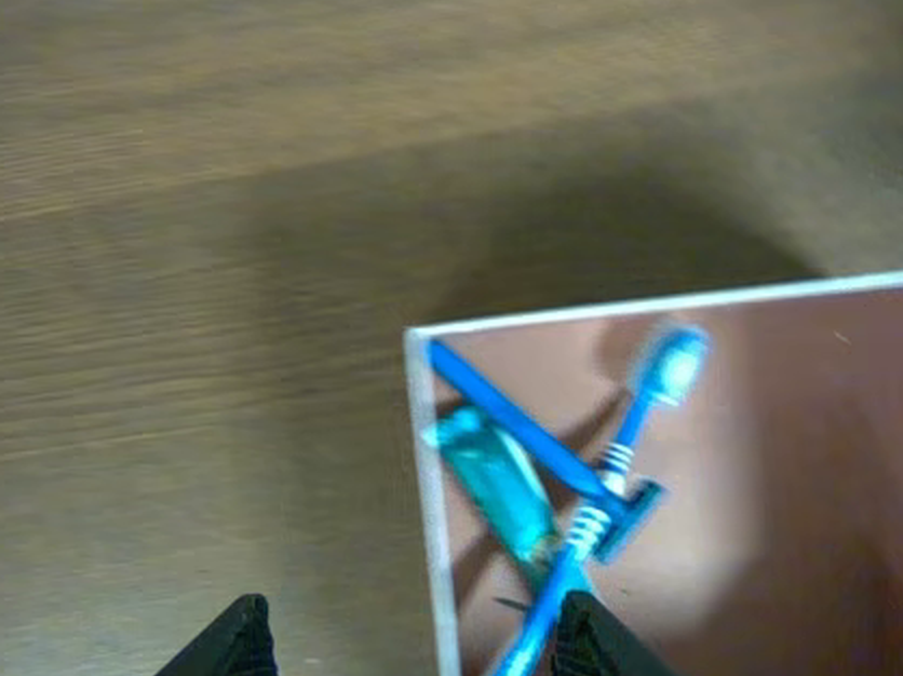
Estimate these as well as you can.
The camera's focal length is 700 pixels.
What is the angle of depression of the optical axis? Around 87 degrees
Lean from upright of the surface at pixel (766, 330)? Around 88 degrees
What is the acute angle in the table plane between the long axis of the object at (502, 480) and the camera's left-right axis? Around 55 degrees
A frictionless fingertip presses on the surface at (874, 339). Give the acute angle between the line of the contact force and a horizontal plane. Around 3 degrees
